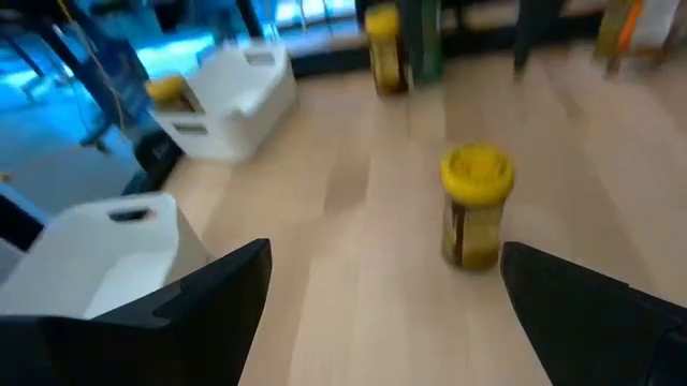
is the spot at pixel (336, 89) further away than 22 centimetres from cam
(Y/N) Y
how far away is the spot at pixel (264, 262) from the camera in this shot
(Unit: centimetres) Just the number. 9.9
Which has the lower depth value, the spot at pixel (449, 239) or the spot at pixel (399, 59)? spot at pixel (449, 239)
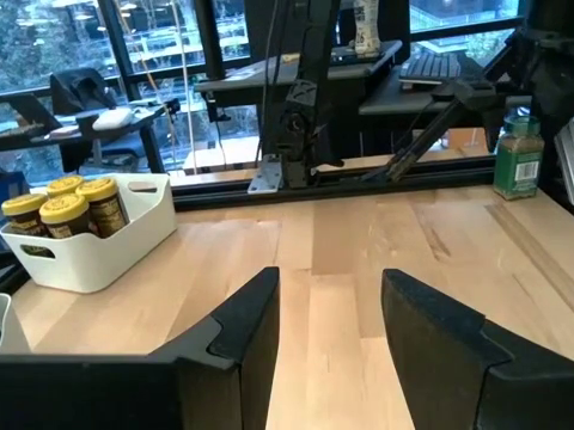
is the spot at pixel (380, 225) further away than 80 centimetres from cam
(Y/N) N
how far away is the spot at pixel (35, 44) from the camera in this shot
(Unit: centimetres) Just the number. 309.8
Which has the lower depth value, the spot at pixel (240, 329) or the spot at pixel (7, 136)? spot at pixel (240, 329)
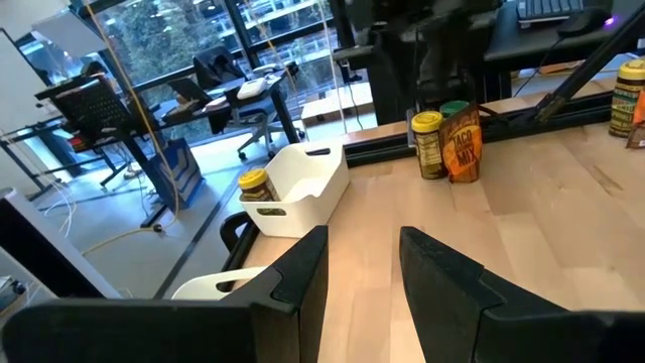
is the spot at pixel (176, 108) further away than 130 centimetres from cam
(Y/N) Y
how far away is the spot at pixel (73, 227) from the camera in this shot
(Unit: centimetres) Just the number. 312.4
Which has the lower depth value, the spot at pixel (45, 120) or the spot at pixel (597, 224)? spot at pixel (597, 224)
